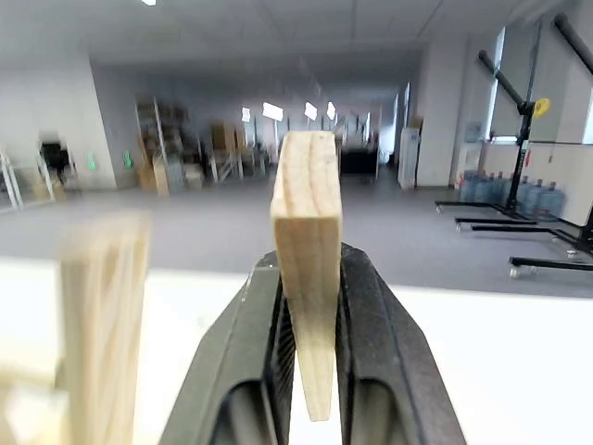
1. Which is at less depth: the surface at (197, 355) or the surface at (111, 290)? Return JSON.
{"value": "surface at (197, 355)"}
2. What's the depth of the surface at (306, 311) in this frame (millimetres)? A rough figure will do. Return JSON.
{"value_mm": 72}
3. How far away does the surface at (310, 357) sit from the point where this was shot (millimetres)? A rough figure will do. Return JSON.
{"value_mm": 85}
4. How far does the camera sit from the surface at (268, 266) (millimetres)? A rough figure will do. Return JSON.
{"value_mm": 81}
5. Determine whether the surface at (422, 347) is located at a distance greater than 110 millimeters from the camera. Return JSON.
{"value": false}
